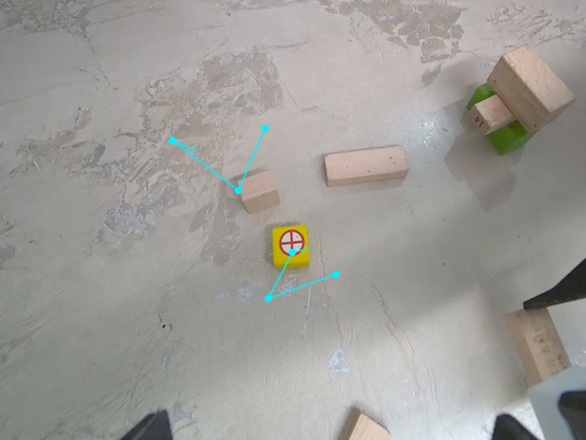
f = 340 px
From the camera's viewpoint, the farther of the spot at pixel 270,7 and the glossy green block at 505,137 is the spot at pixel 270,7.
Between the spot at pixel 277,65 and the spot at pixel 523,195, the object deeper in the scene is the spot at pixel 277,65.
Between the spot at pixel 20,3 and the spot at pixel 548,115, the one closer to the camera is the spot at pixel 548,115.
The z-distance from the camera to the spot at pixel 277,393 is 0.271 m.
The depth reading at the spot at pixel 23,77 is 0.383 m.
